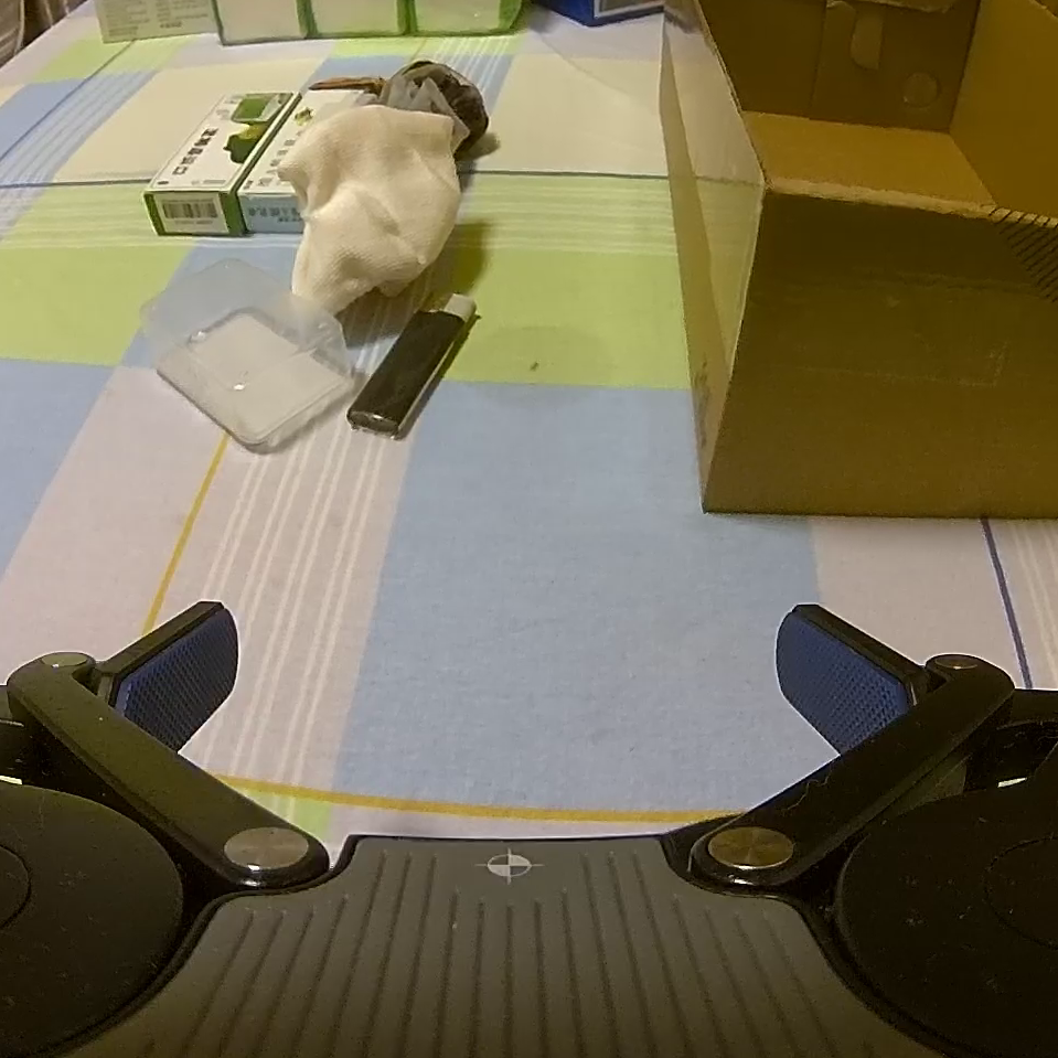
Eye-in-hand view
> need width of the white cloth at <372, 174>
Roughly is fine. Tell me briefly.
About 69 mm.
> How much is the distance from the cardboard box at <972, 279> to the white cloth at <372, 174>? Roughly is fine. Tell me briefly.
It's about 240 mm.
